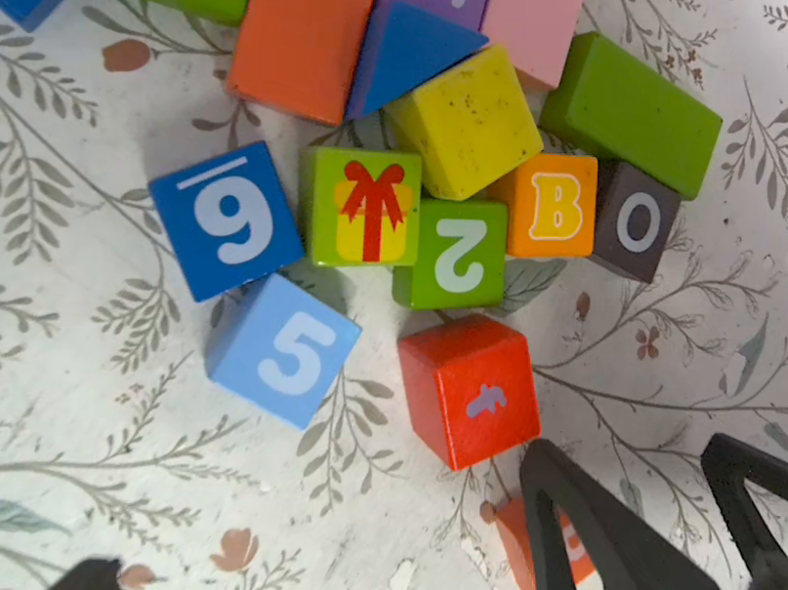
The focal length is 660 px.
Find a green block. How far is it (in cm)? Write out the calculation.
Location: (616, 107)
Edge pixels: (613, 158), (658, 74)
Size in the image = √((658 - 613)² + (158 - 74)²) = 95 px
Real size ≈ 3.0 cm
Depth = focal length × real size / size in the image = 660 × 3.0 / 95 = 20.8 cm
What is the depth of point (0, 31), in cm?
15.0
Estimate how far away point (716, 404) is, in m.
0.260
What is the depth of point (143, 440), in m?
0.171
